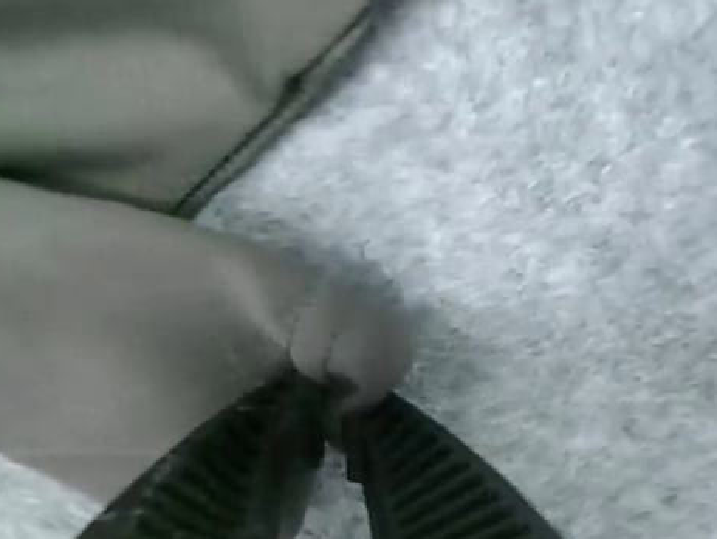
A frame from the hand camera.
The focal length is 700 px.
depth from camera for the point at <154, 417>
Measure in centimeters. Just the number.
12.4
Which is closer to the camera if you compare the point at <239, 59> and the point at <682, 511>?
point at <239, 59>
what is distance of the olive cloth @ <349, 333> to the camera
Measure in centimeters. Just the number.
11.5
What's the length of the vector from the point at <62, 33> to the olive cloth @ <349, 333>, in centimeters? Just the number.
6.1
